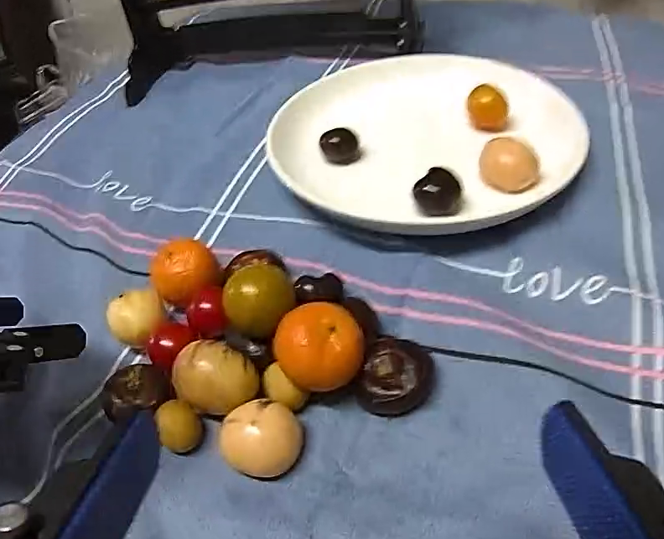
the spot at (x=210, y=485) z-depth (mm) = 243
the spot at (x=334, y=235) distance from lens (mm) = 362
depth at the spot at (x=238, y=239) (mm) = 374
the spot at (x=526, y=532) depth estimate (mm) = 198
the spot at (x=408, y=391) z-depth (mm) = 249
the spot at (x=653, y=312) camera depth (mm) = 261
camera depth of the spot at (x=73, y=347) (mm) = 250
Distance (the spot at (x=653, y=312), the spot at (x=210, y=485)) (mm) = 267
